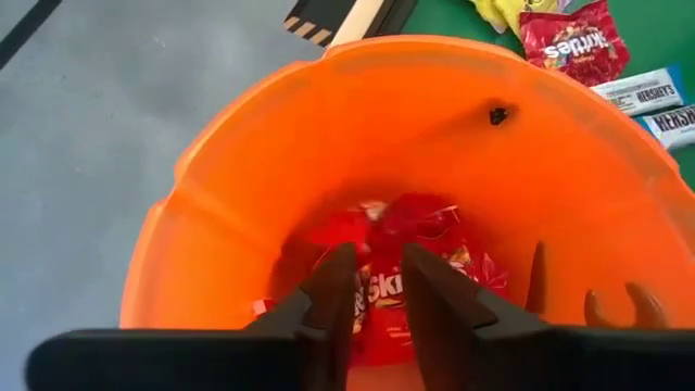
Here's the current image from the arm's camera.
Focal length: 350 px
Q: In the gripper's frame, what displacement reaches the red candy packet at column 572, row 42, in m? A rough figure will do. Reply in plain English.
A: The TCP reaches the red candy packet at column 572, row 42 after a tool-frame translation of 0.16 m right, 0.08 m up and 0.19 m forward.
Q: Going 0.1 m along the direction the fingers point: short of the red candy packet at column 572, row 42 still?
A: yep
